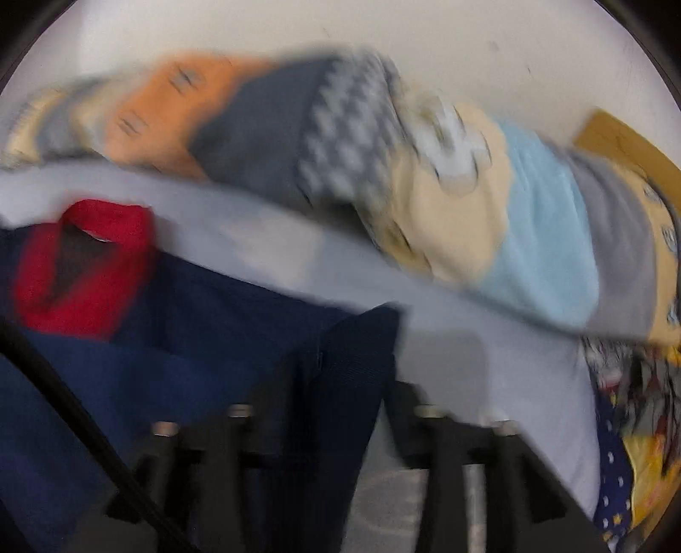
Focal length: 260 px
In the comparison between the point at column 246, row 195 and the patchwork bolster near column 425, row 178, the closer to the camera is the patchwork bolster near column 425, row 178.
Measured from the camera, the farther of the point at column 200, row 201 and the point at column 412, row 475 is the point at column 200, row 201.
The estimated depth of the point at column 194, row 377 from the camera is 5.5 in.
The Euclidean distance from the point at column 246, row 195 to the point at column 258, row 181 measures 0.9 in.
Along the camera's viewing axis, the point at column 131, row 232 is 6.3 in out.
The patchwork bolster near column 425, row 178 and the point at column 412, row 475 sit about 8.7 in from each other.
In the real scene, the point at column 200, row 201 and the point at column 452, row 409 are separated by 11.4 in, point to point.
